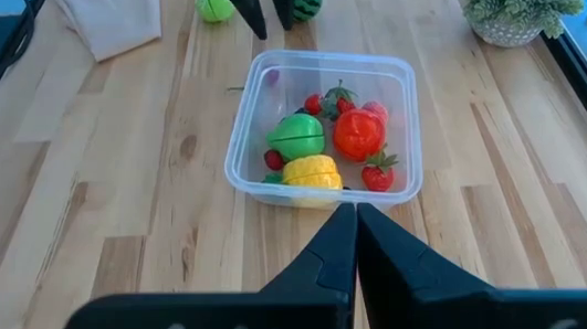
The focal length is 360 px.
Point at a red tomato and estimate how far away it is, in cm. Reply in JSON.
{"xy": [358, 131], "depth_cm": 36.0}
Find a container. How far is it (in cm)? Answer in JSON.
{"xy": [292, 74], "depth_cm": 39.7}
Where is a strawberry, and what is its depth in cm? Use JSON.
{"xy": [378, 172], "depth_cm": 35.8}
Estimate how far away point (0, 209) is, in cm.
35.5
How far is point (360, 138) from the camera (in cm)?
36.0
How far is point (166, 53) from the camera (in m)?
0.479
